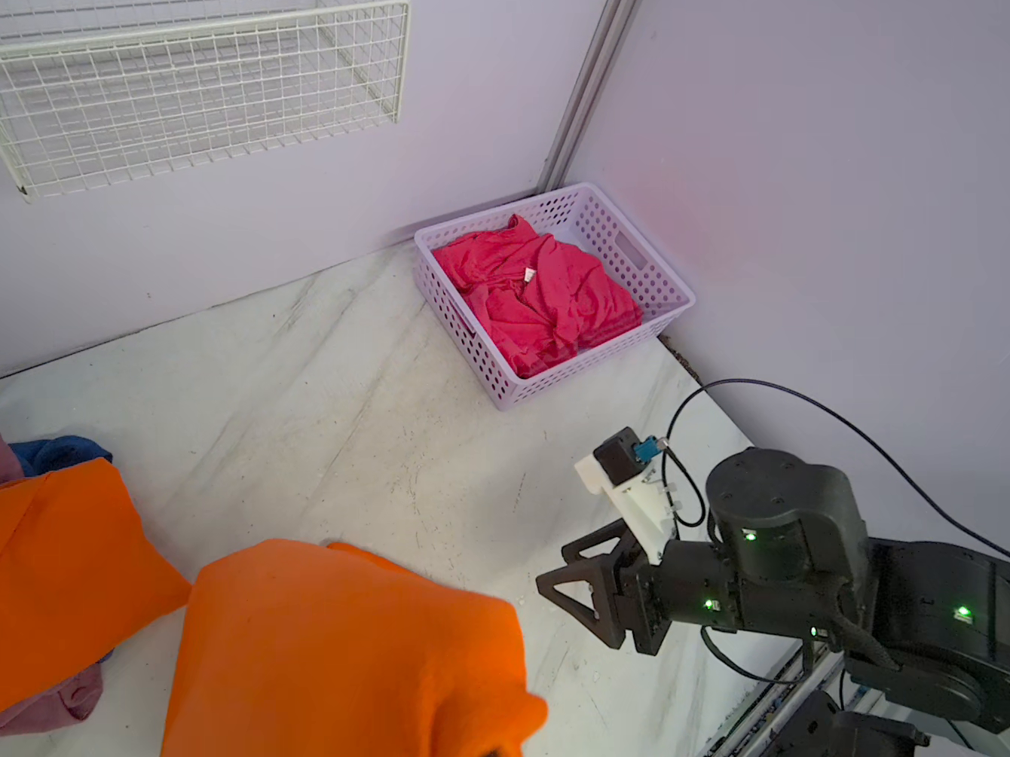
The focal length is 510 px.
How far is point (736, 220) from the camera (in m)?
0.66
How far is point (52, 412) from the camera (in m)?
0.56
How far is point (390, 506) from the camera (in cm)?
58.3
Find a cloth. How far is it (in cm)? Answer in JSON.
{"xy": [543, 295], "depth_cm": 72.6}
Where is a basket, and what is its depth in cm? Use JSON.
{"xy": [573, 211], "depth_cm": 84.1}
